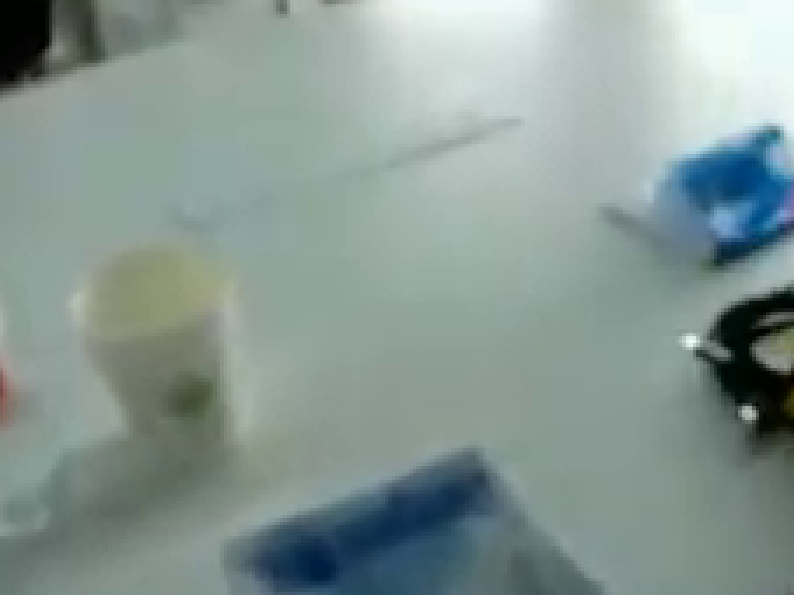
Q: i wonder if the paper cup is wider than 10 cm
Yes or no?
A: No
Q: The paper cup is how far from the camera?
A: That's 30.9 cm.
